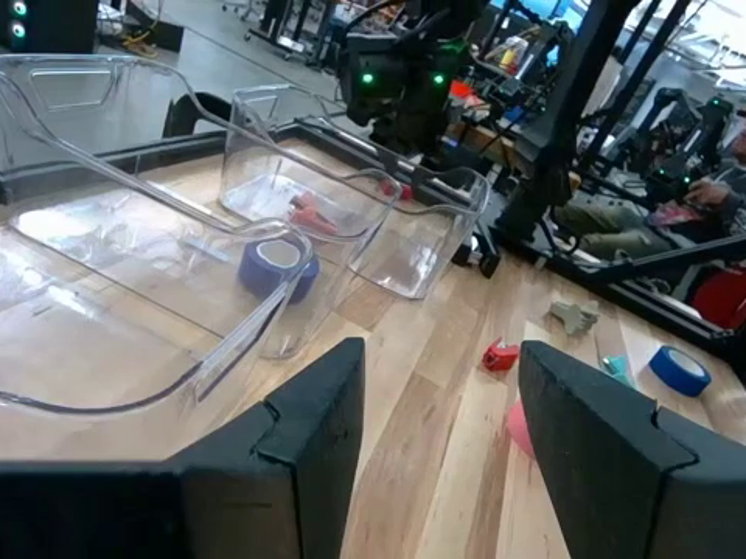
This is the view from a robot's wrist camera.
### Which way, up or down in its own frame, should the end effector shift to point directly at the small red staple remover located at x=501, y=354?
down

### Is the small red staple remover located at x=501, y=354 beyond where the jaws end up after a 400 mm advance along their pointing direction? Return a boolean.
False

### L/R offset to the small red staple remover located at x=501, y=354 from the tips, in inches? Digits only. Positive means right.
3.1

